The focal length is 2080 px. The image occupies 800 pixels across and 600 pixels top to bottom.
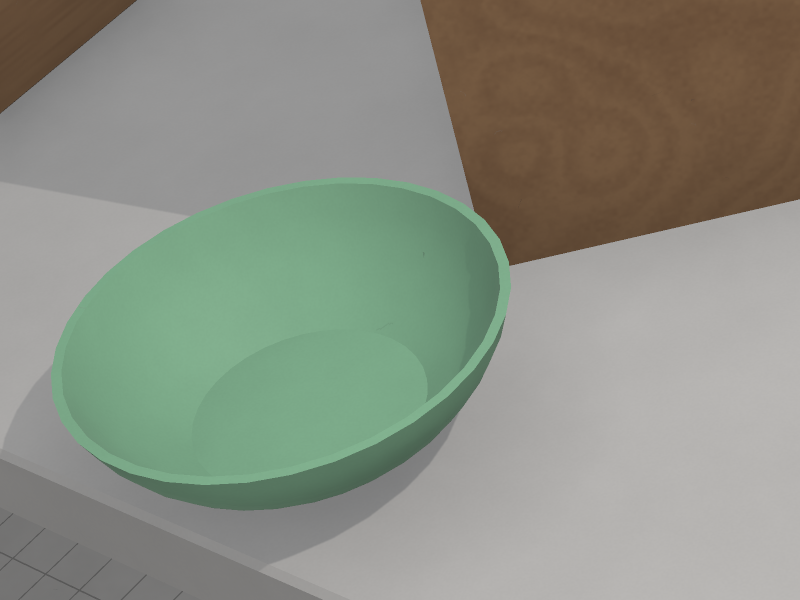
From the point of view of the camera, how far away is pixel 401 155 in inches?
27.01

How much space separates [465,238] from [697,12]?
3.55 inches

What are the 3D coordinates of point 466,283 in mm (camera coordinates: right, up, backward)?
(19, 5, -587)

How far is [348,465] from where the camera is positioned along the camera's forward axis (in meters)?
0.521

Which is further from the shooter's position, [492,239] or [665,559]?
[492,239]

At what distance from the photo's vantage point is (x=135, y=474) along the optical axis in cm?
53.0

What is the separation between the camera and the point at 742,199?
2.025 feet

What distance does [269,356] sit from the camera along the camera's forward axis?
2.005ft

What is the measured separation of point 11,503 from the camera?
628mm

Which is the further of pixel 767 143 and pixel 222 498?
pixel 767 143

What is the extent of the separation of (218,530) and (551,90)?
0.155 m

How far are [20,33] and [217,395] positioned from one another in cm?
22.2

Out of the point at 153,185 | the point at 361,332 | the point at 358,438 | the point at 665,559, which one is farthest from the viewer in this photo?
the point at 153,185

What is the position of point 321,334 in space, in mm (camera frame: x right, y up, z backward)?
(-23, -10, -613)

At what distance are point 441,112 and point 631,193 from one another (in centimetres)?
10.8

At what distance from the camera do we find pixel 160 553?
0.582m

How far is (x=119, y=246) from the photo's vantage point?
682 millimetres
